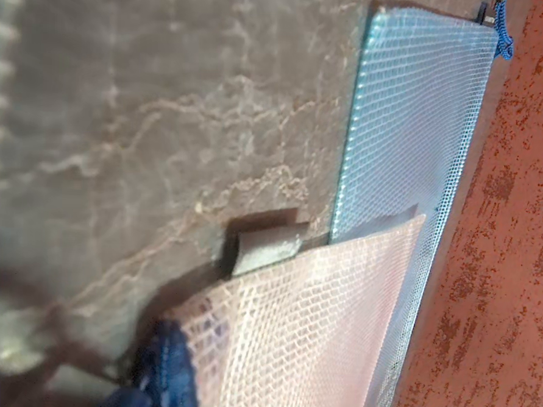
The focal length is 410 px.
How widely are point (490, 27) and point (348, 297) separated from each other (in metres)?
0.215

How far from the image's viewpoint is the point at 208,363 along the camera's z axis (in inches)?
3.17

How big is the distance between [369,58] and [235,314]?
7.8 cm

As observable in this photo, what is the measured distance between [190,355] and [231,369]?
0.024 m

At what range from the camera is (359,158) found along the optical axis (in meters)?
0.142

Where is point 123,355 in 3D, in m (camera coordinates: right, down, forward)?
(-0.025, 0.024, 0.063)

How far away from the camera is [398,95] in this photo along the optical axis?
6.24 inches

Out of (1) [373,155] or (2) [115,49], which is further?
(1) [373,155]

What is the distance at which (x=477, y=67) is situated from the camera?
296mm

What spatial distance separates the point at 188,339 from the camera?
7.3cm

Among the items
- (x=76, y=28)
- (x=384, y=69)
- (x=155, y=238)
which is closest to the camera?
(x=76, y=28)

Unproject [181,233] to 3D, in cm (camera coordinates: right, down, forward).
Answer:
(-1.6, 0.5, 7.0)

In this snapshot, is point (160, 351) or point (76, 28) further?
point (160, 351)

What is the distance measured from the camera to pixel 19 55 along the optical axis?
0.127 ft

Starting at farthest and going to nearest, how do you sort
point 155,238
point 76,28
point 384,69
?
point 384,69
point 155,238
point 76,28

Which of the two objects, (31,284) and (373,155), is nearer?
(31,284)

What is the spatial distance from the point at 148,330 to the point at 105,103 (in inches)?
1.48

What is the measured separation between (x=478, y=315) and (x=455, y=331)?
38 mm

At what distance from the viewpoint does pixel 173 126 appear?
0.204 ft

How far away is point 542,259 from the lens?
1.992ft

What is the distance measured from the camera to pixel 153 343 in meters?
0.069

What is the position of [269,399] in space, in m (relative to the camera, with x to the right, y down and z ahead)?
(-0.001, 0.057, 0.123)

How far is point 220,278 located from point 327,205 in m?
0.056
